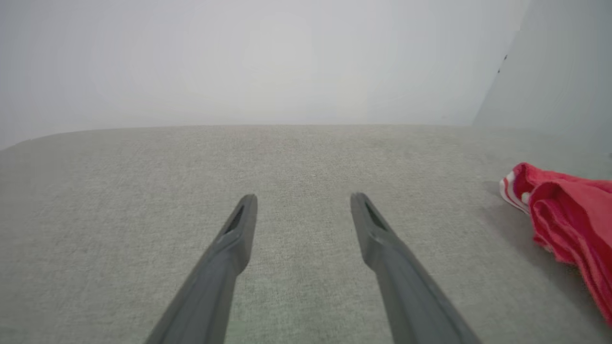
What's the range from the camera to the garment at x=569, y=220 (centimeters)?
Roughly 17.2 centimeters.
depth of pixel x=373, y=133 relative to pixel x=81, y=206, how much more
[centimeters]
Roughly 16.4 centimeters.
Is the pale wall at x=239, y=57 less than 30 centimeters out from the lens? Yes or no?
No.
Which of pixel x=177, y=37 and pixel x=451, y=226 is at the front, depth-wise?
Pixel x=451, y=226.
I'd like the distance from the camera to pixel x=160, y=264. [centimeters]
Roughly 16.8 centimeters.
